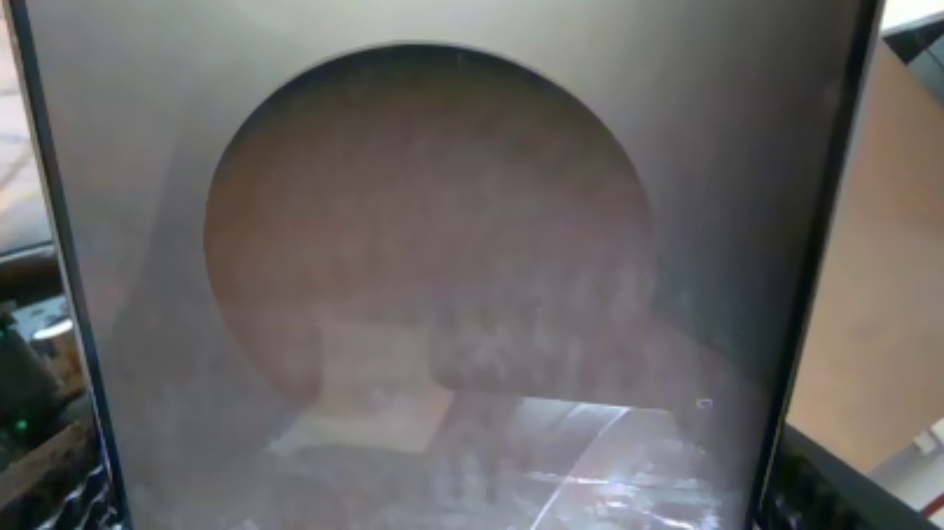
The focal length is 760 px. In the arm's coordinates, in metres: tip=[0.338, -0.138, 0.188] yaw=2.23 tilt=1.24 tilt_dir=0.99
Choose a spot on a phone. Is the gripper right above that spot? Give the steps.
Phone: at (445, 15)
Going straight down, the gripper lands at: (446, 460)
Error right in the picture ≈ 0.035 m
Error up in the picture ≈ 0.024 m
Picture right, in the arm's axes = (cos(yaw), sin(yaw)) = (cos(2.23), sin(2.23)) = (-0.612, 0.790)
Picture up, in the arm's axes = (-sin(yaw), cos(yaw)) = (-0.790, -0.612)
Move = error right * picture right + error up * picture up = 0.035 * (-0.612, 0.790) + 0.024 * (-0.790, -0.612) = (-0.040, 0.013) m
New position = tip + move = (0.338, -0.138) + (-0.040, 0.013) = (0.298, -0.125) m
Distance to move = sqrt((-0.040)^2 + 0.013^2) = 0.042 m
Lined up (within 0.02 m)? 0.042 >= 0.02, so no
